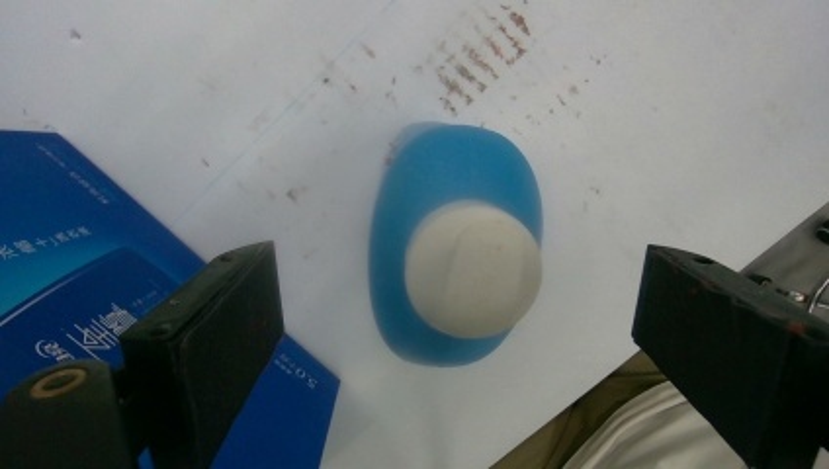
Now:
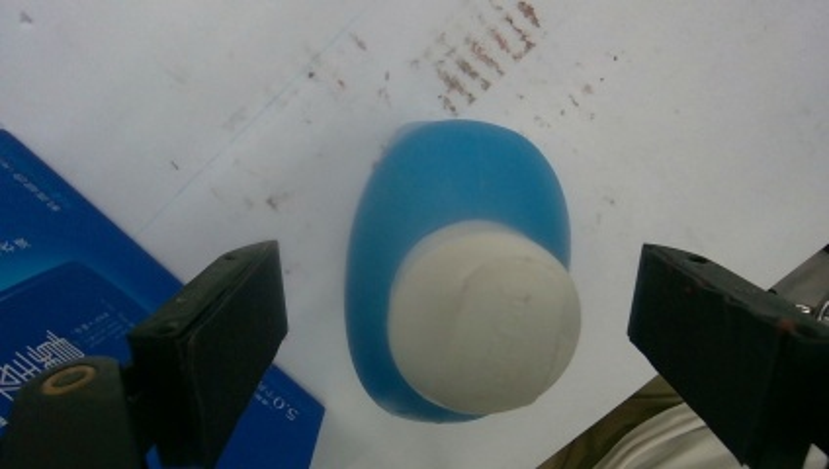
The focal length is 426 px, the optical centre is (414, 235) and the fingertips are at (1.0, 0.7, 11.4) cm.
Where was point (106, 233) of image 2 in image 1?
[147, 223]
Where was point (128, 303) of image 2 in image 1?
[170, 284]
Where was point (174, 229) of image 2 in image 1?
[206, 220]
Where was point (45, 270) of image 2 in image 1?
[103, 254]
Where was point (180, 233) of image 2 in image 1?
[211, 223]
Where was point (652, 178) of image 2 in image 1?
[633, 169]
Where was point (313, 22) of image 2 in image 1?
[328, 33]
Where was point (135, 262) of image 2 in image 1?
[173, 249]
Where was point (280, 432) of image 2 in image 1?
[302, 398]
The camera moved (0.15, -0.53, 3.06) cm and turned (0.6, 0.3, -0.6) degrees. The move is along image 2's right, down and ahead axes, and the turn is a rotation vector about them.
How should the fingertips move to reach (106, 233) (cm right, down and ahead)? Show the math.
In image 1: (147, 223)
Lens distortion: small
With the camera's turn undone = (147, 223) rotated by (-0.6, -0.3, 0.6) degrees = (144, 225)
Disparity in x = 144 - 106 = 38 px
Pixels from centre = 144 - 414 = -270 px
Depth = (focal length × move right - pixels from centre × move ahead) / disparity = (426 × 0.15 - (-270) × 3.06) / 38 = (63.9 - (-826.2)) / 38 = 890.1 / 38 = 23.4 cm
Right of the camera ≈ -17.1 cm
Down from the camera ≈ -0.1 cm
From the fingertips = (right, down, depth) - fingertips = (-17.1, -0.1, 23.4) - (1.0, 0.7, 11.4) = (-18.1, -0.8, 12.0) cm
If I closed now, would that point be between the fingertips? no
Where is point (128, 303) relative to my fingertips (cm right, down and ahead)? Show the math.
In image 1: (170, 284)
Lens distortion: small
With the camera's turn undone = (170, 284) rotated by (-0.6, -0.3, 0.6) degrees = (166, 286)
Disparity in x = 166 - 128 = 38 px
Pixels from centre = 166 - 414 = -248 px
Depth = (focal length × move right - pixels from centre × move ahead) / disparity = (426 × 0.15 - (-248) × 3.06) / 38 = (63.9 - (-758.88)) / 38 = 822.78 / 38 = 21.7 cm
Right of the camera ≈ -14.8 cm
Down from the camera ≈ 3.5 cm
From the fingertips = (right, down, depth) - fingertips = (-14.8, 3.5, 21.7) - (1.0, 0.7, 11.4) = (-15.8, 2.8, 10.3) cm
If I closed now, would that point be between the fingertips? no
